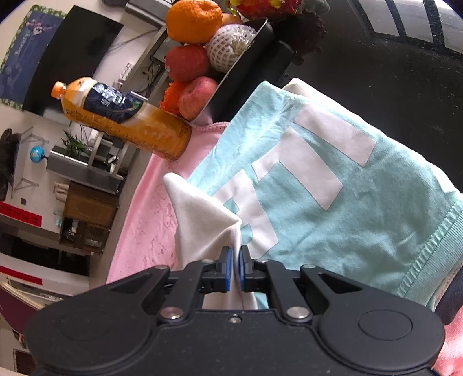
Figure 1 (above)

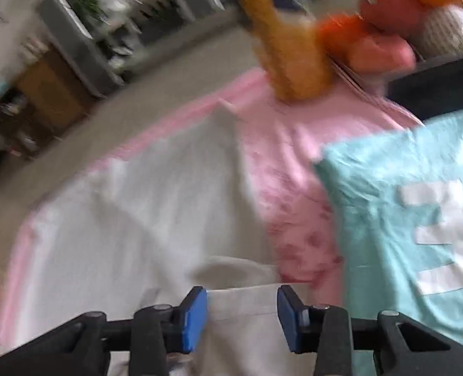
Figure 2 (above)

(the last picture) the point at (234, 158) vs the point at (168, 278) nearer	The point at (168, 278).
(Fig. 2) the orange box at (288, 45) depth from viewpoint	33 centimeters.
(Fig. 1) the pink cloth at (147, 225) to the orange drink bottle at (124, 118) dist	22 centimeters.
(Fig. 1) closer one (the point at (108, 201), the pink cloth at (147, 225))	The pink cloth at (147, 225).
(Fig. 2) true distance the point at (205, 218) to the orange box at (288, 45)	22 centimeters.
